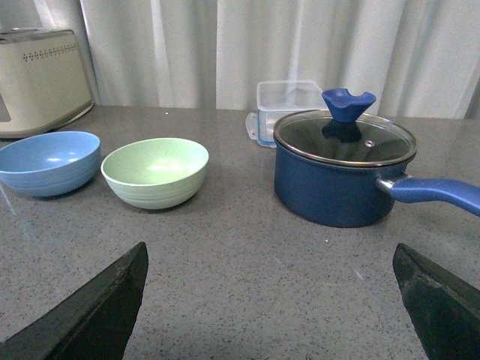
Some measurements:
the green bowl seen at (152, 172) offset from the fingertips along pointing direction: 302 mm
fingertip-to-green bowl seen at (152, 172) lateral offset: left by 135 mm
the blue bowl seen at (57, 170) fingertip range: 348 mm
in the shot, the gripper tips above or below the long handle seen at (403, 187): below
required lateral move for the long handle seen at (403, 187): right
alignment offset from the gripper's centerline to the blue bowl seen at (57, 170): left by 230 mm and down by 96 mm
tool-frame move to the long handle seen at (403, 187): right by 146 mm, down by 75 mm and forward by 167 mm
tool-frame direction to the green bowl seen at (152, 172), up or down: down
